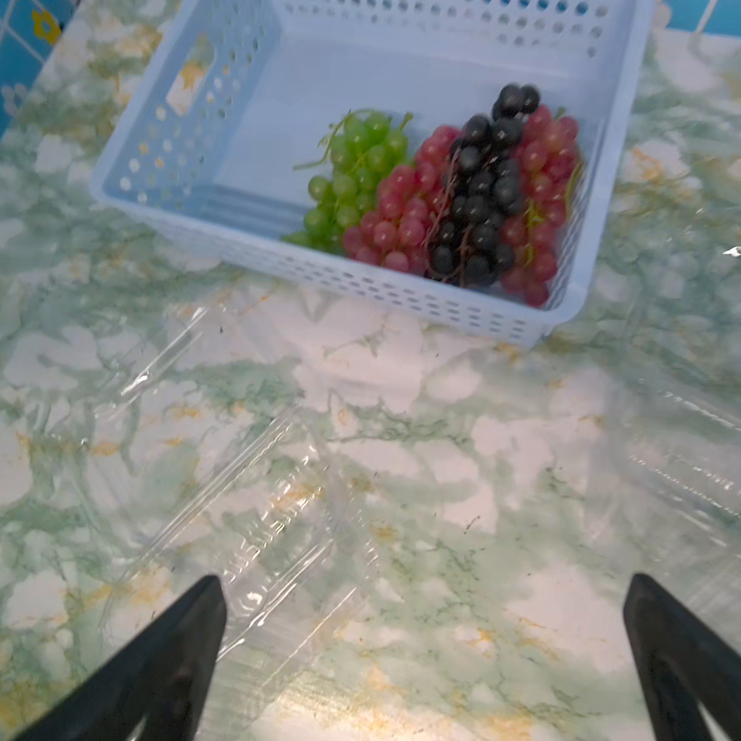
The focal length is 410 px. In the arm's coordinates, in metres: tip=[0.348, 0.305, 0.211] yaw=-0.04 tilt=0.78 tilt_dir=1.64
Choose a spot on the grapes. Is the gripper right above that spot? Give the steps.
Grapes: at (438, 192)
Where the gripper would land: (443, 537)
Offset right in the picture ≈ 0.000 m
Offset up in the picture ≈ 0.227 m
Picture right, in the arm's axes = (cos(yaw), sin(yaw)) = (cos(-0.04), sin(-0.04)) = (0.999, -0.040)
Picture up, in the arm's axes = (-sin(yaw), cos(yaw)) = (0.040, 0.999)
Move = offset right × picture right + offset up × picture up = 0.000 × (0.999, -0.040) + 0.227 × (0.040, 0.999) = (0.009, 0.227) m
Target = tip + move = (0.348, 0.305) + (0.009, 0.227) = (0.357, 0.532) m
Distance to move = √(0.009² + 0.227²) = 0.227 m
Lined up (within 0.02 m)? 0.227 ≥ 0.02, so no
